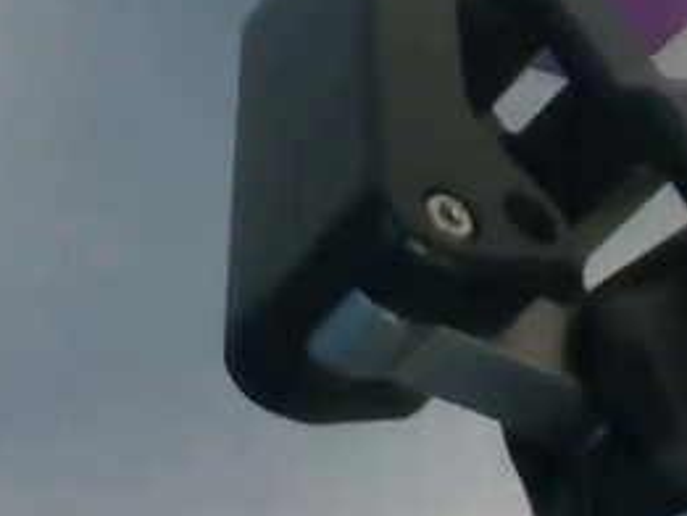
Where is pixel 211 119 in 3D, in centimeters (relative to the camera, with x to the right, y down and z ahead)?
(-2.5, -2.7, 31.2)

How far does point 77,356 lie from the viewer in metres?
0.359

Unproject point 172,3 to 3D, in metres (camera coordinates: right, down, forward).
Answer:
(-0.031, -0.046, 0.296)

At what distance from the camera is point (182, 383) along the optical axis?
36.2 cm

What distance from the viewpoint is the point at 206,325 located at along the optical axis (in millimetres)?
349

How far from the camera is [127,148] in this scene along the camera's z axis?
0.319m

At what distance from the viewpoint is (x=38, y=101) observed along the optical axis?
1.029ft

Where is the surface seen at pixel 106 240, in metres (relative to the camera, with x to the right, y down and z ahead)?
(-0.048, -0.004, 0.336)

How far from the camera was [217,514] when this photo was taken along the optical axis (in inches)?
15.40

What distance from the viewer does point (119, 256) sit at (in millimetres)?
338

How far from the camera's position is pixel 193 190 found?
0.325 meters

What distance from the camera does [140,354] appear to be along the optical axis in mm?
357
